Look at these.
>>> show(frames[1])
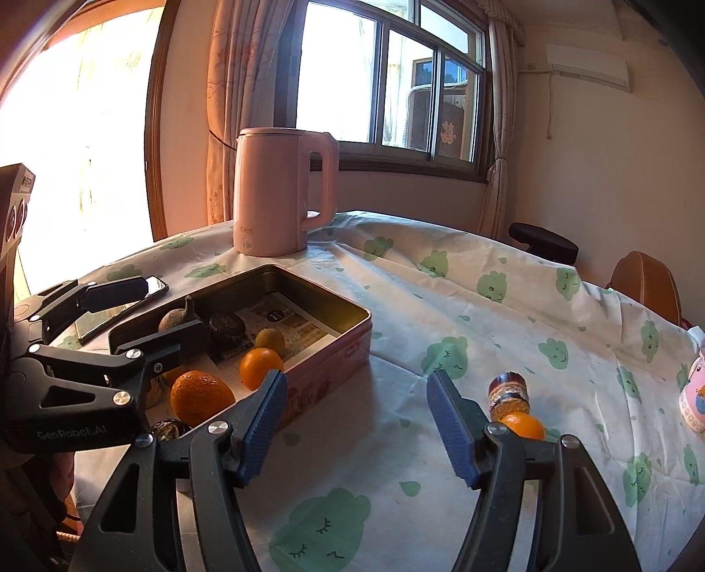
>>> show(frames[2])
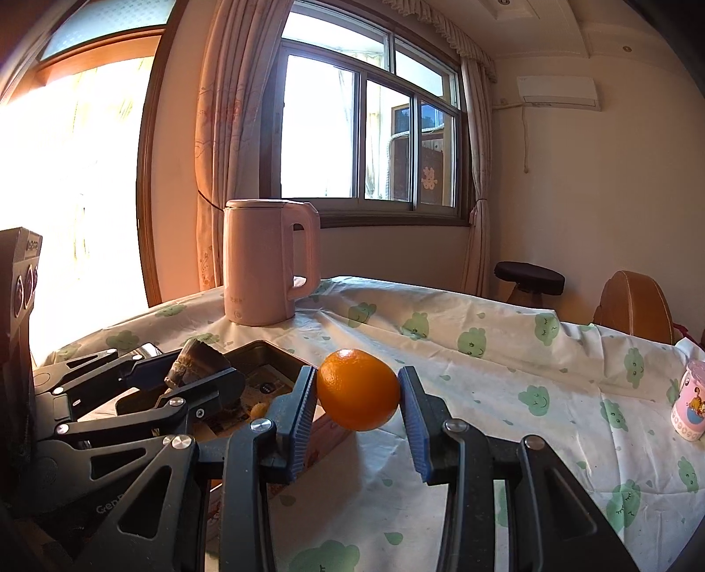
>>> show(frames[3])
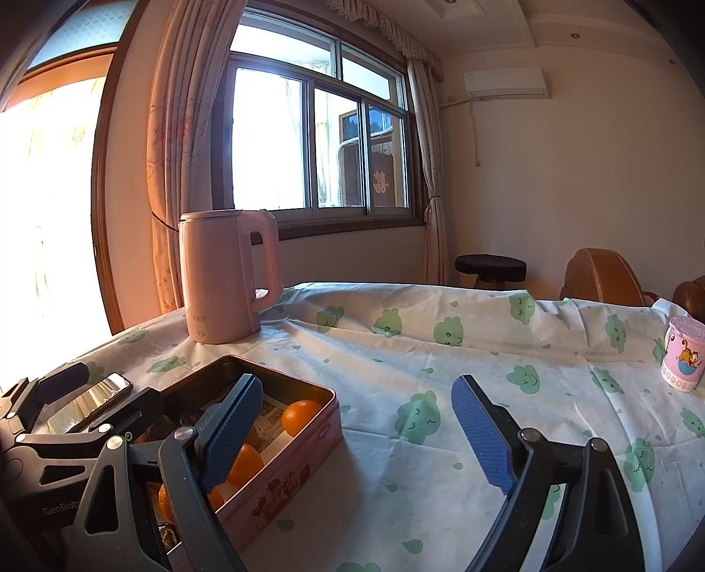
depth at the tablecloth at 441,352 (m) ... 0.346
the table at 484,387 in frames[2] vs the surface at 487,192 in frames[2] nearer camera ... table at 484,387 in frames[2]
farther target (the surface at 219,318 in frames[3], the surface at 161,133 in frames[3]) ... surface at 161,133 in frames[3]
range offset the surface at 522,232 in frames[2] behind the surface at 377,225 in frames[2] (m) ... 0.531
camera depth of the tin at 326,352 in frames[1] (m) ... 0.181
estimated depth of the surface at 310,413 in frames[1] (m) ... 0.184
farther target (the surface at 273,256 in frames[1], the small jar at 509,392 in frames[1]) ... surface at 273,256 in frames[1]
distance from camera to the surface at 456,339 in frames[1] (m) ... 0.265
